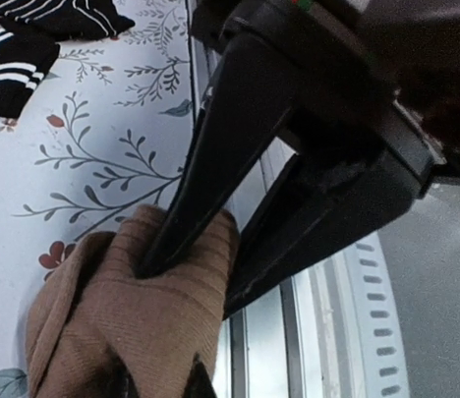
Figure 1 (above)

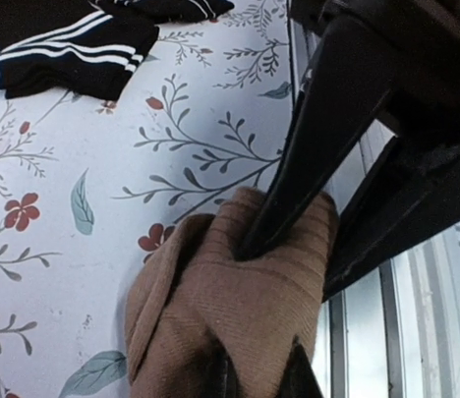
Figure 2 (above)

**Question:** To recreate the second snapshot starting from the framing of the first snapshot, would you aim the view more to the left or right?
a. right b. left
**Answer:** b.

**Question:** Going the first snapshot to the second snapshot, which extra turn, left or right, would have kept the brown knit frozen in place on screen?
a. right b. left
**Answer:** a.

